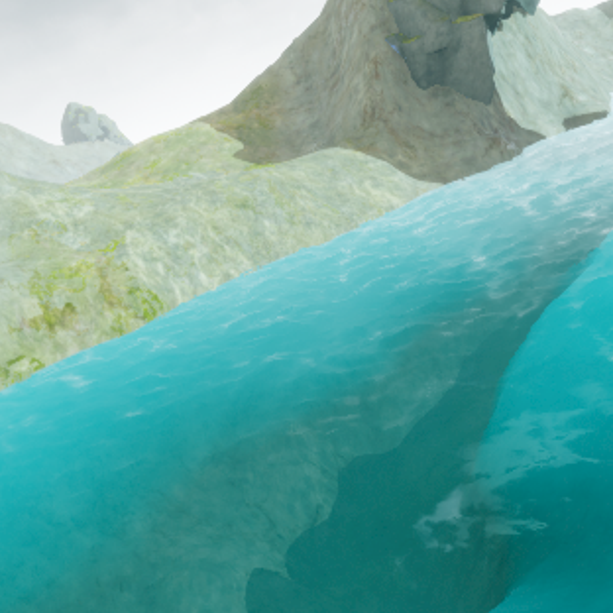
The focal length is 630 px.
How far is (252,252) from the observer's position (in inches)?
1179

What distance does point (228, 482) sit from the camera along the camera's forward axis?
21.7 m

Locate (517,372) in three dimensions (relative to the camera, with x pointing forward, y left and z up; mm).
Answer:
(18618, -6026, -1954)

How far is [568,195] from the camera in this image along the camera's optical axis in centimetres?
3922

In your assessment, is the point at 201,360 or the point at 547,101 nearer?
the point at 201,360

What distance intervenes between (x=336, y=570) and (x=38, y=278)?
54.3ft

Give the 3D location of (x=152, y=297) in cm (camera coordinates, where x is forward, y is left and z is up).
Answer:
(2624, 659, 33)

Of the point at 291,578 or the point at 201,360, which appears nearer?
the point at 291,578

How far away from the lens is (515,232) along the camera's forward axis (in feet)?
118

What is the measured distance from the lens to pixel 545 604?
34.8ft

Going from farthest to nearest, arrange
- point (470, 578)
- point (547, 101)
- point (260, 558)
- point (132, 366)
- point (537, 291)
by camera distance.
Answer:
point (547, 101)
point (537, 291)
point (132, 366)
point (260, 558)
point (470, 578)

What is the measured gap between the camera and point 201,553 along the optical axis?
18.3 meters

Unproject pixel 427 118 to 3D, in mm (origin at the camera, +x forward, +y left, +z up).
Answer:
(40681, -7338, 11542)

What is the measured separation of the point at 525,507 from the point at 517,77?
36.8 m

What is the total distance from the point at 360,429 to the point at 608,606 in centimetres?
1471

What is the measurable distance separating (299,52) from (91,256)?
95.7 ft

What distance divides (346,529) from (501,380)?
7.54m

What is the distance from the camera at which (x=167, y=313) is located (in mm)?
26156

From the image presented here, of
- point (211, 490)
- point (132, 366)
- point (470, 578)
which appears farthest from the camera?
point (132, 366)

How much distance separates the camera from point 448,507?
827 inches

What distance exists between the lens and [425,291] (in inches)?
1182

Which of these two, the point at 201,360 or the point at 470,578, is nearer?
the point at 470,578

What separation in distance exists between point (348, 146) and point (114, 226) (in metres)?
16.1
